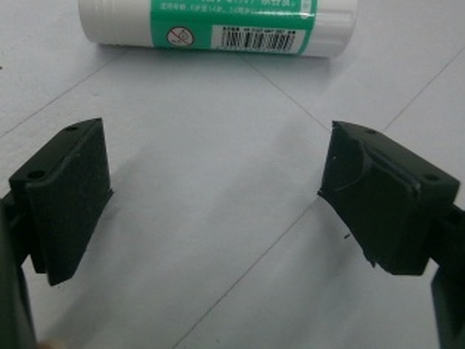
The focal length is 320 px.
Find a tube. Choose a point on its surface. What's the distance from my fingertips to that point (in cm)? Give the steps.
Where the fingertips would meet: pixel (209, 157), depth ≈ 10.8 cm
Tube: pixel (217, 24), depth ≈ 11.2 cm
Forward = object depth - fingertip depth = 11.2 - 10.8 = 0.4 cm
Right of the fingertips ≈ 0.3 cm
Down from the fingertips ≈ -4.7 cm
Distance = sqrt(forward^2 + right^2 + down^2) = sqrt(0.4^2 + 0.3^2 + (-4.7)^2) = 4.7 cm
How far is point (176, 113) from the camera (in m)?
0.122
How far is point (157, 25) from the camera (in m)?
0.114
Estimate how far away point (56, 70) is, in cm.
12.8
